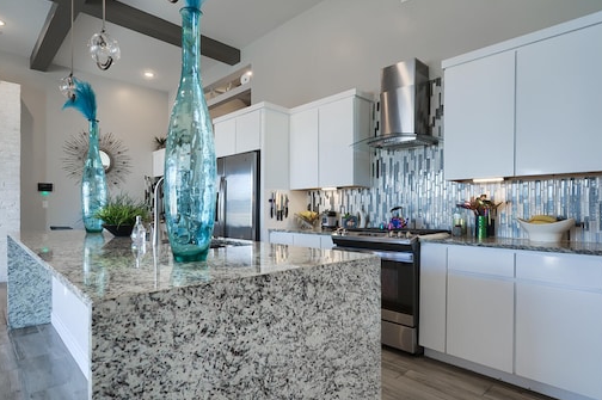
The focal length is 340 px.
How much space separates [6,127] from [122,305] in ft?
18.2

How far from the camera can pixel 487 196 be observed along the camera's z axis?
284 cm

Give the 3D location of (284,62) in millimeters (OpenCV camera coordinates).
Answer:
(-231, -1797, 4602)

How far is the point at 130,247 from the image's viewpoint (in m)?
1.62

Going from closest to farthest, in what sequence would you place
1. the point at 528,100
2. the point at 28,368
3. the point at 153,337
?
the point at 153,337 < the point at 28,368 < the point at 528,100

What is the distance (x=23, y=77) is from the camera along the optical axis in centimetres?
512

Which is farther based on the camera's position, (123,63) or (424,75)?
(123,63)

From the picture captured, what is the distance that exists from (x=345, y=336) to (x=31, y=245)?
1.55 m

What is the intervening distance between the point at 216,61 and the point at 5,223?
3.93 metres

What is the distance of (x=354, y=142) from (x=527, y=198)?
1465 millimetres

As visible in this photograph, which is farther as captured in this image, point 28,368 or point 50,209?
point 50,209

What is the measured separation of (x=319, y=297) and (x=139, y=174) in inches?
244

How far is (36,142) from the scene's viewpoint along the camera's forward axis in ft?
17.0

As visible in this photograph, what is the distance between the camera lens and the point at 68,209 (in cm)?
546

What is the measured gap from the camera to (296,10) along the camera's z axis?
4300 millimetres

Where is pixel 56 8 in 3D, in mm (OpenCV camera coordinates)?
(-2761, -2151, 3759)

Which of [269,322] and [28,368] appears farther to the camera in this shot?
[28,368]

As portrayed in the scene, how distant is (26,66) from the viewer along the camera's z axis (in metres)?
5.16

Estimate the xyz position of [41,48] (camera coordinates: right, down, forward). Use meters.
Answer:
(-3.57, -2.08, 4.54)

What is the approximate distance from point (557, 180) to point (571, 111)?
0.51 metres

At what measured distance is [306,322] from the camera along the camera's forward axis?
3.53 ft

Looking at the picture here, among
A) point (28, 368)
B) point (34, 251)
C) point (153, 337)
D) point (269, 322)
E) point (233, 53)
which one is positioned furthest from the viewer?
point (233, 53)

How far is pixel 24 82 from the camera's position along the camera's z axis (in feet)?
16.8
